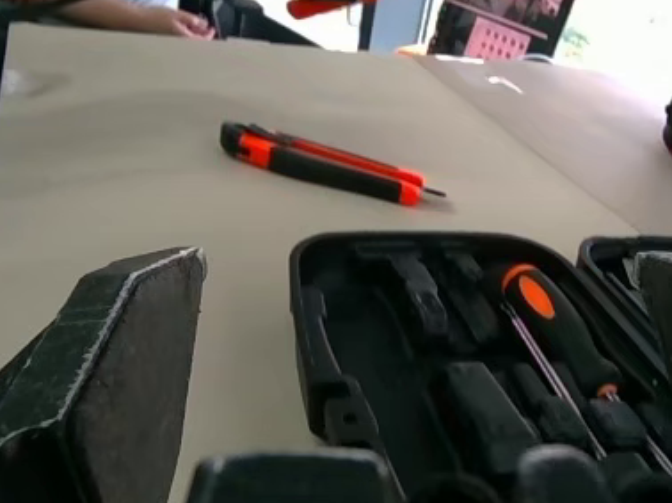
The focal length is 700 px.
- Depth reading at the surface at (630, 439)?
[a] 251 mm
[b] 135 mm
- a
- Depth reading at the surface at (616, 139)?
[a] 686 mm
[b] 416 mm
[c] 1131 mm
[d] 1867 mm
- a
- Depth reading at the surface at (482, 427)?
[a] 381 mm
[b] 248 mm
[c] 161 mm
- b
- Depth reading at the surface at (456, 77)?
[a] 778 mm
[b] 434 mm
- a
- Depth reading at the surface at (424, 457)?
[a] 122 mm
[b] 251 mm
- b
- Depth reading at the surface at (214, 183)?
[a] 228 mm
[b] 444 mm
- b
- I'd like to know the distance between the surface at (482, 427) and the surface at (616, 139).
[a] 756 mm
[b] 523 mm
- b
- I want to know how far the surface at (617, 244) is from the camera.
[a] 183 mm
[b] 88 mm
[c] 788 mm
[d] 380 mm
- d
